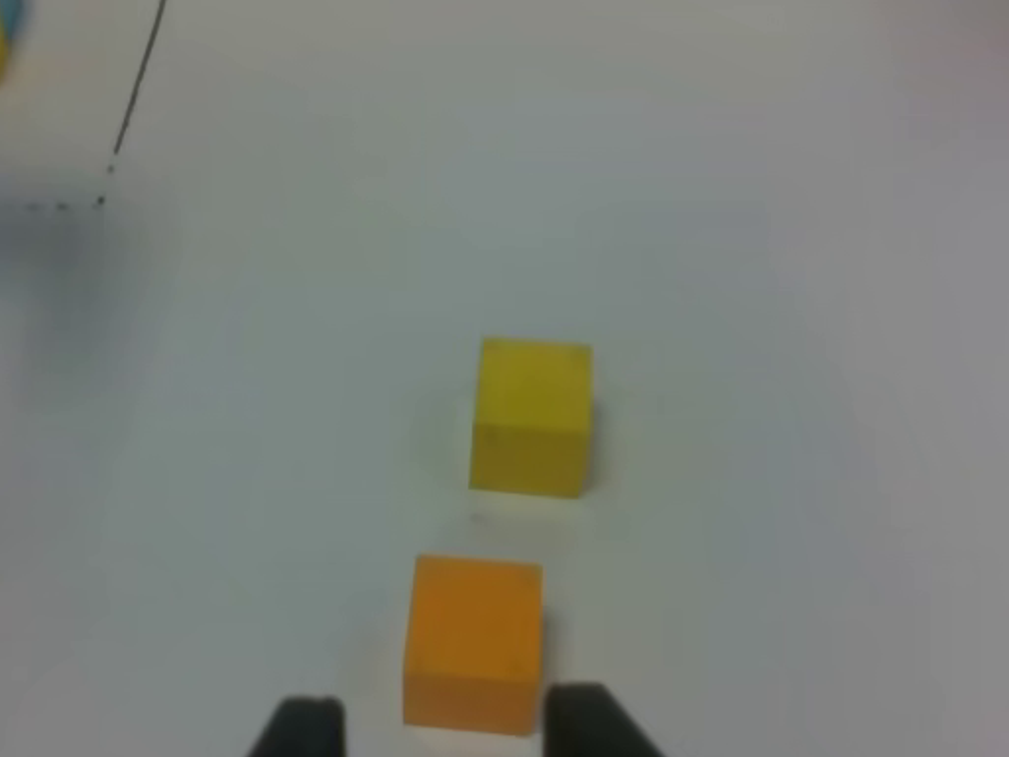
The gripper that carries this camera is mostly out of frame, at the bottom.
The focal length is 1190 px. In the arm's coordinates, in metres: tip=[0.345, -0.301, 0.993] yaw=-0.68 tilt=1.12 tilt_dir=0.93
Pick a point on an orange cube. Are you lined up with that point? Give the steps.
Orange cube: pixel (471, 641)
Spot straight below the gripper: below the picture
Offset right in the picture ≈ 0.013 m
Offset up in the picture ≈ 0.138 m
Picture right, in the arm's axes = (cos(yaw), sin(yaw)) = (cos(-0.68), sin(-0.68)) = (0.778, -0.629)
Picture up, in the arm's axes = (-sin(yaw), cos(yaw)) = (0.629, 0.778)
Move = offset right × picture right + offset up × picture up = 0.013 × (0.778, -0.629) + 0.138 × (0.629, 0.778) = (0.097, 0.099) m
New position = tip + move = (0.345, -0.301) + (0.097, 0.099) = (0.442, -0.202) m
Length of the move = √(0.097² + 0.099²) = 0.139 m
Lined up (within 0.02 m)? 0.139 ≥ 0.02, so no
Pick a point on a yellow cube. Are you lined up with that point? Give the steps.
Yellow cube: pixel (530, 413)
Spot straight below the gripper: below the picture
Offset right in the picture ≈ 0.039 m
Offset up in the picture ≈ 0.223 m
Picture right, in the arm's axes = (cos(yaw), sin(yaw)) = (cos(-0.68), sin(-0.68)) = (0.778, -0.629)
Picture up, in the arm's axes = (-sin(yaw), cos(yaw)) = (0.629, 0.778)
Move = offset right × picture right + offset up × picture up = 0.039 × (0.778, -0.629) + 0.223 × (0.629, 0.778) = (0.171, 0.149) m
New position = tip + move = (0.345, -0.301) + (0.171, 0.149) = (0.516, -0.152) m
Length of the move = √(0.171² + 0.149²) = 0.227 m
Lined up (within 0.02 m)? 0.227 ≥ 0.02, so no
